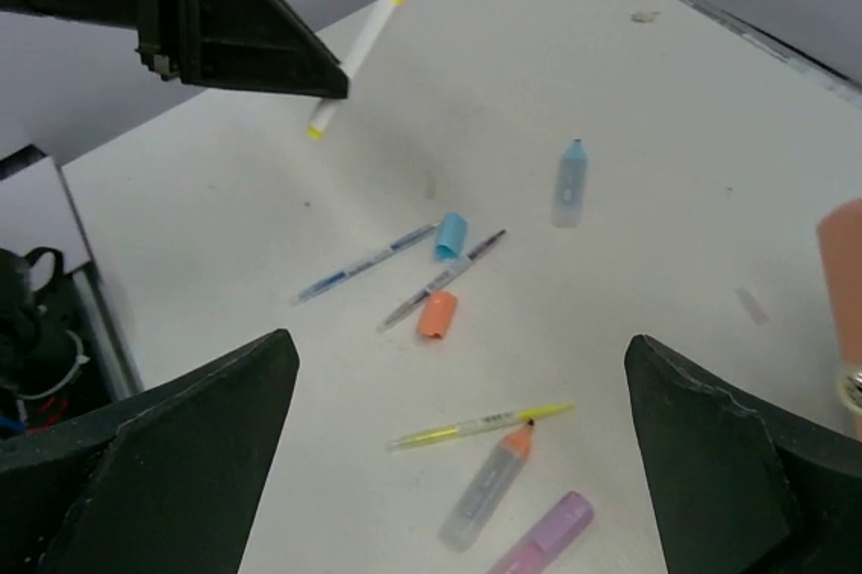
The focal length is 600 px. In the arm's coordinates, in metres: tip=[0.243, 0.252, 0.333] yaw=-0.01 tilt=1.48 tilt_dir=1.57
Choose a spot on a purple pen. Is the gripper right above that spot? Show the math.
Purple pen: pixel (520, 567)
Spot straight below the gripper: (528, 556)
Error right in the image ≈ -0.005 m
Error up in the image ≈ -0.006 m
Image right, in the arm's axes = (cos(yaw), sin(yaw)) = (cos(-0.01), sin(-0.01)) = (1.000, -0.010)
Image up, in the arm's axes = (-sin(yaw), cos(yaw)) = (0.010, 1.000)
Move = error right · image right + error up · image up = -0.005 · (1.000, -0.010) + (-0.006) · (0.010, 1.000) = (-0.005, -0.006) m
New position = tip + move = (0.243, 0.252) + (-0.005, -0.006) = (0.238, 0.246) m
Distance to move = √((-0.005)² + (-0.006)²) = 0.008 m
Lined up (within 0.02 m)? 0.008 < 0.02, so yes
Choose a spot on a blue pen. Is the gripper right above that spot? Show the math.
Blue pen: pixel (412, 238)
Spot straight below the gripper: (528, 556)
Error right in the image ≈ -0.099 m
Error up in the image ≈ 0.277 m
Image right, in the arm's axes = (cos(yaw), sin(yaw)) = (cos(-0.01), sin(-0.01)) = (1.000, -0.010)
Image up, in the arm's axes = (-sin(yaw), cos(yaw)) = (0.010, 1.000)
Move = error right · image right + error up · image up = -0.099 · (1.000, -0.010) + 0.277 · (0.010, 1.000) = (-0.096, 0.278) m
New position = tip + move = (0.243, 0.252) + (-0.096, 0.278) = (0.147, 0.530) m
Distance to move = √((-0.096)² + 0.278²) = 0.294 m
Lined up (within 0.02 m)? 0.294 ≥ 0.02, so no
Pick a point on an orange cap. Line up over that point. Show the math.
Orange cap: pixel (440, 309)
Spot straight below the gripper: (528, 556)
Error right in the image ≈ -0.067 m
Error up in the image ≈ 0.191 m
Image right, in the arm's axes = (cos(yaw), sin(yaw)) = (cos(-0.01), sin(-0.01)) = (1.000, -0.010)
Image up, in the arm's axes = (-sin(yaw), cos(yaw)) = (0.010, 1.000)
Move = error right · image right + error up · image up = -0.067 · (1.000, -0.010) + 0.191 · (0.010, 1.000) = (-0.065, 0.192) m
New position = tip + move = (0.243, 0.252) + (-0.065, 0.192) = (0.178, 0.444) m
Distance to move = √((-0.065)² + 0.192²) = 0.203 m
Lined up before moving (within 0.02 m)? 0.203 ≥ 0.02, so no
